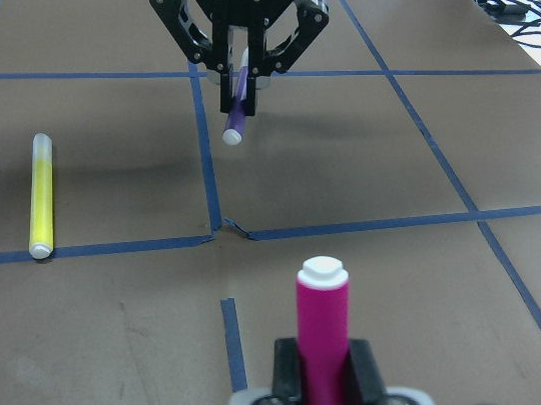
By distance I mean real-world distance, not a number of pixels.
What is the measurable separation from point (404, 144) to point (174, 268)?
0.274 meters

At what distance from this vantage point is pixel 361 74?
0.571m

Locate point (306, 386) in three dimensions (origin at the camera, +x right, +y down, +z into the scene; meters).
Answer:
(0.011, 0.058, 0.145)

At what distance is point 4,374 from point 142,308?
9.0 centimetres

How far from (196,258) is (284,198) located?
9.9 centimetres

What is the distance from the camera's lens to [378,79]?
56.8 cm

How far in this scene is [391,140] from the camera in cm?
48.8

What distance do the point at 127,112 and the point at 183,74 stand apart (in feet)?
0.296

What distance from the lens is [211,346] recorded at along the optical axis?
31.9cm

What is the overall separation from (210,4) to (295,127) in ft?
0.611

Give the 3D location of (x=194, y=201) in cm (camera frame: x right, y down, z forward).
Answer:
(-6.5, -0.1, 40.6)

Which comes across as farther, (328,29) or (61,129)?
(328,29)

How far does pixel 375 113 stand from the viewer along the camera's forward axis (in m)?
0.519

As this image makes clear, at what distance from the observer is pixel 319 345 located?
140 mm

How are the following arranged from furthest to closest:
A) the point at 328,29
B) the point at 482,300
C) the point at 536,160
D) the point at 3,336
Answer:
the point at 328,29 > the point at 536,160 > the point at 482,300 > the point at 3,336

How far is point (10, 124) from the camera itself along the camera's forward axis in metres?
0.450

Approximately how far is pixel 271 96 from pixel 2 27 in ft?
1.101

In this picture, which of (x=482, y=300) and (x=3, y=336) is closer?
(x=3, y=336)

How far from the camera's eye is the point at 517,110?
0.549 m

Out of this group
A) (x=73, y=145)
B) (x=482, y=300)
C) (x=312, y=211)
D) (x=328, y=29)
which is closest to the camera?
(x=482, y=300)

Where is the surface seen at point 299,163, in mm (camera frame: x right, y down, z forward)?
(28, -38, 451)

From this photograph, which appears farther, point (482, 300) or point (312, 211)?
point (312, 211)

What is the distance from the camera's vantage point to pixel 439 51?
630mm
